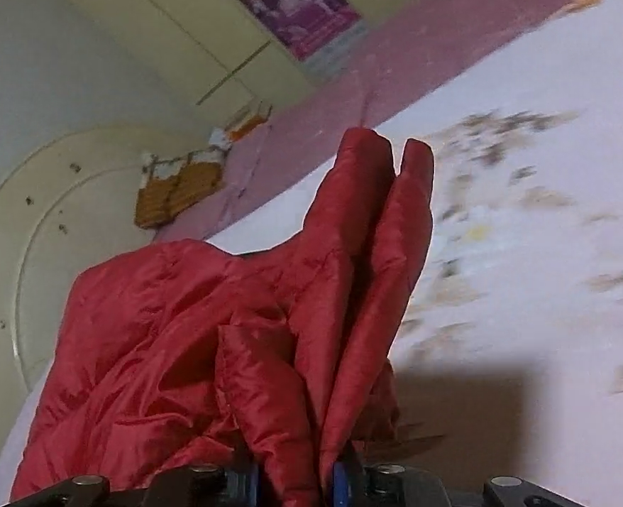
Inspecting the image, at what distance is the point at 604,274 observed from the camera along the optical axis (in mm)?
254

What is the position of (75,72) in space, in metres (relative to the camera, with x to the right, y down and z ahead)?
(-1.014, -0.813, 2.074)

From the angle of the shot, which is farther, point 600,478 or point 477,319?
point 477,319

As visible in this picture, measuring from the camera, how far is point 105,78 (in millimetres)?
2195

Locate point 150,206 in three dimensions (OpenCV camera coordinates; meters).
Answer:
(-0.614, -0.189, 1.971)

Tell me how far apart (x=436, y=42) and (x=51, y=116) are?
4.820 feet

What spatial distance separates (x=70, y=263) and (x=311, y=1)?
156.6cm

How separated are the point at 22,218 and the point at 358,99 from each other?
1149 mm

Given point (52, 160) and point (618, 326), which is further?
point (52, 160)

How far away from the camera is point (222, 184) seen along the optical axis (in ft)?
6.078

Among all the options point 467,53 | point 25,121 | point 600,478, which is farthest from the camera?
point 25,121

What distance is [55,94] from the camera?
76.61 inches

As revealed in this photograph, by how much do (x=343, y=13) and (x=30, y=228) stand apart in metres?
1.643

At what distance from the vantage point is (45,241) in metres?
1.648

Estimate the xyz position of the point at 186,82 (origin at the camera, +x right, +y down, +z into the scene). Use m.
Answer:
(-0.626, -0.883, 2.578)

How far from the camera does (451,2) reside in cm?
144.1

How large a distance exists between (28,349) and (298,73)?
1780mm

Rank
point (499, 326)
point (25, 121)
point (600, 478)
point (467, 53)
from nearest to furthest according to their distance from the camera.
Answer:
point (600, 478)
point (499, 326)
point (467, 53)
point (25, 121)

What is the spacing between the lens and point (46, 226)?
5.485ft

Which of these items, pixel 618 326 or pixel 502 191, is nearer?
pixel 618 326

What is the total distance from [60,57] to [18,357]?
1.348 m

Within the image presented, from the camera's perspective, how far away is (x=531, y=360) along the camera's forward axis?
10.04 inches

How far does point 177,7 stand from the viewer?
2.320 metres
